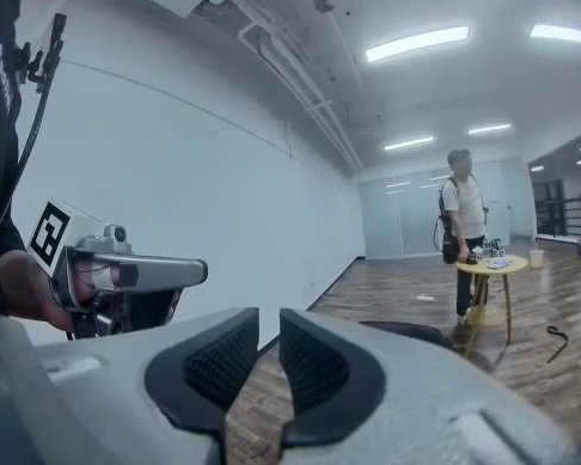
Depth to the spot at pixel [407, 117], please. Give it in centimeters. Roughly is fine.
368 cm
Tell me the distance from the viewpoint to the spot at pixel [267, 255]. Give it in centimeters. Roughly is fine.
165 cm
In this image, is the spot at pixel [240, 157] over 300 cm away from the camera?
no
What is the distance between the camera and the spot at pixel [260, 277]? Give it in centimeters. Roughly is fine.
154 cm
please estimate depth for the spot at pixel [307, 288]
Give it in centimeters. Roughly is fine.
232 cm
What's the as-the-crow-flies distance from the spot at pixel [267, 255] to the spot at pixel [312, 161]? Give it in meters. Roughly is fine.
1.84 m
